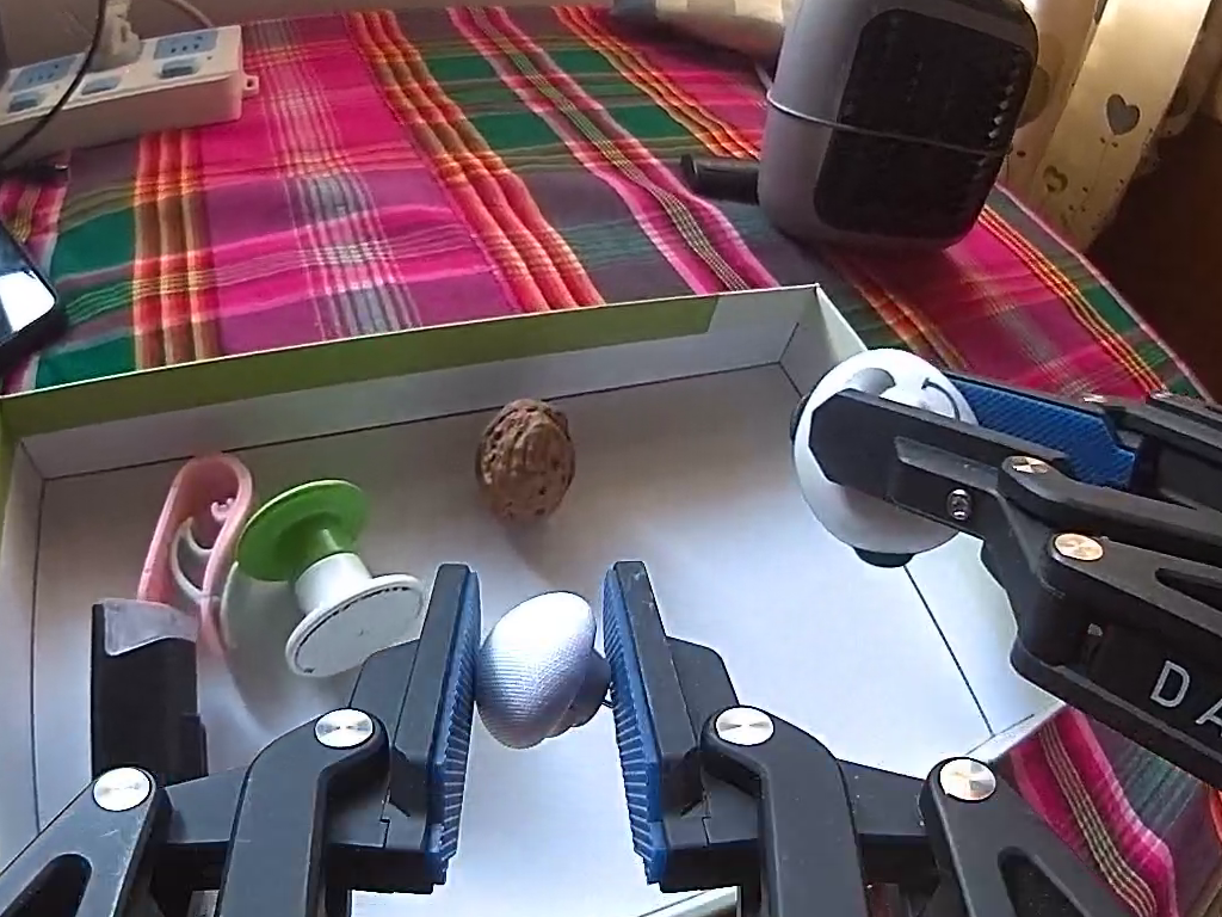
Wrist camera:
**Would a 40 mm slot accommodate the walnut near (523, 462) widthwise? (Y/N)**
Y

**Please give distance of the walnut near (523, 462) from the pink clip near (211, 494). Measure in millimeters.**
76 mm

**Can you tell how far the pink clip near (211, 494) is from the camera, in millimeters?**
165 mm

